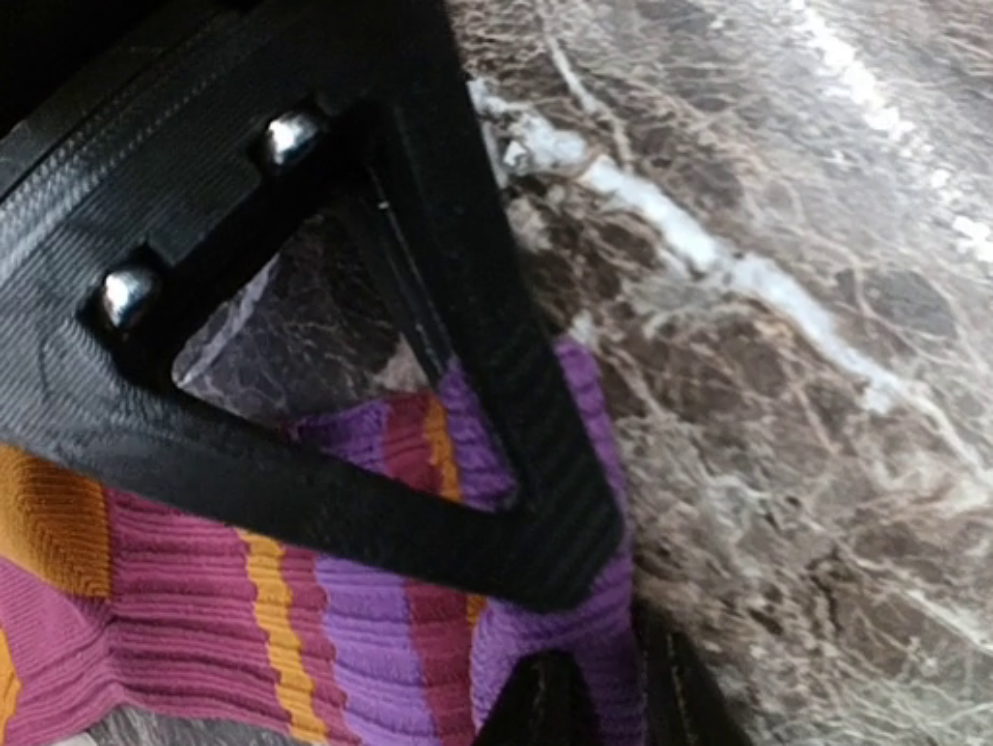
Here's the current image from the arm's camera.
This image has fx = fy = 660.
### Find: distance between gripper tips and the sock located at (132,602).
10.4 cm.

